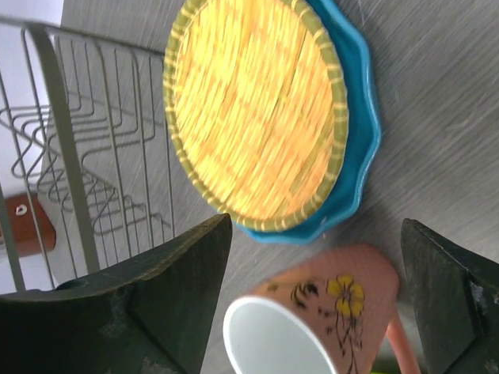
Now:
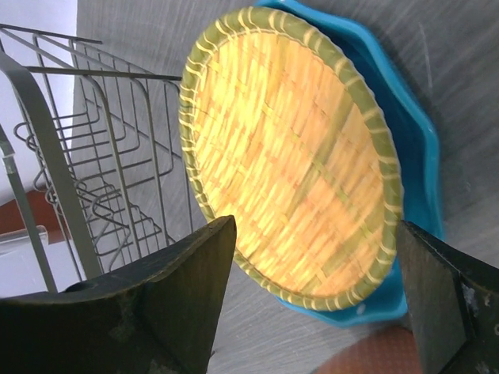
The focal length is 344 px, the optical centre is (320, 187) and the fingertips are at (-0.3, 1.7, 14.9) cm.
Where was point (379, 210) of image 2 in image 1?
[330, 116]
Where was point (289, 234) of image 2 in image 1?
[260, 169]
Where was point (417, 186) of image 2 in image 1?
[356, 81]
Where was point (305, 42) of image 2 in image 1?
out of view
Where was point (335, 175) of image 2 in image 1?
[297, 101]
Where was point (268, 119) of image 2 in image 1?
[241, 69]
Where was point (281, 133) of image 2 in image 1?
[252, 78]
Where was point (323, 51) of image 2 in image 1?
out of view
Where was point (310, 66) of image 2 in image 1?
[273, 10]
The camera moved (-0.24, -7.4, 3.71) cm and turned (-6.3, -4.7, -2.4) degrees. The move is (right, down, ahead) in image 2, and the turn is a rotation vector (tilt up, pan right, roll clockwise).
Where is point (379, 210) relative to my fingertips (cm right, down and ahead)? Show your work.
Match in image 1: (330, 116)
Lens distortion: small
With the camera's turn undone = (330, 116) rotated by (6.3, 4.7, 2.4) degrees = (363, 76)
Shift in y = 76 - 210 = -134 px
Pixels from centre = 76 - 187 = -111 px
Depth = (focal length * move down - pixels from centre * move ahead) / shift = (344 * (-7.4) - (-111) * 3.71) / (-134) = (-2545.6 - (-411.81)) / (-134) = -2133.79 / (-134) = 15.9 cm
Right of the camera = (x - centre x) * depth / focal length = (379 - 320) * 15.9 / 344 = 2.7 cm
Down from the camera = (y - centre y) * depth / focal length = (210 - 187) * 15.9 / 344 = 1.1 cm
From the fingertips = (right, down, depth) - fingertips = (2.7, 1.1, 15.9) - (-0.3, 1.7, 14.9) = (3.0, -0.6, 1.0) cm
Between the fingers? maybe
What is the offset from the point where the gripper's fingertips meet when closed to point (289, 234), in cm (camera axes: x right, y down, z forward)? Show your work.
Match in image 1: (260, 169)
Lens distortion: small
With the camera's turn undone = (260, 169) rotated by (6.3, 4.7, 2.4) degrees = (290, 129)
Shift in y = 129 - 234 = -105 px
Pixels from centre = 129 - 187 = -58 px
Depth = (focal length * move down - pixels from centre * move ahead) / shift = (344 * (-7.4) - (-58) * 3.71) / (-105) = (-2545.6 - (-215.18)) / (-105) = -2330.42 / (-105) = 22.2 cm
Right of the camera = (x - centre x) * depth / focal length = (289 - 320) * 22.2 / 344 = -2.0 cm
Down from the camera = (y - centre y) * depth / focal length = (234 - 187) * 22.2 / 344 = 3.0 cm
From the fingertips = (right, down, depth) - fingertips = (-2.0, 3.0, 22.2) - (-0.3, 1.7, 14.9) = (-1.7, 1.3, 7.3) cm
Between the fingers? no
